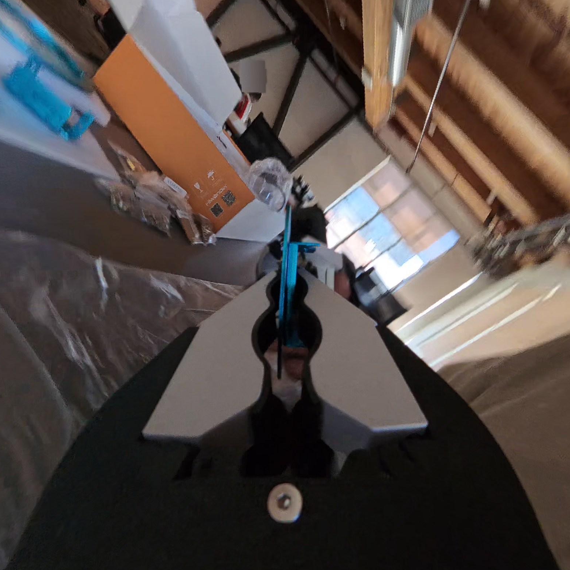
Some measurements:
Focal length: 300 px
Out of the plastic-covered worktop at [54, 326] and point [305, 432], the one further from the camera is point [305, 432].
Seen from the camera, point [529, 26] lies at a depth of 2.822 m.
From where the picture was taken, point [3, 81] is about 0.254 m away.
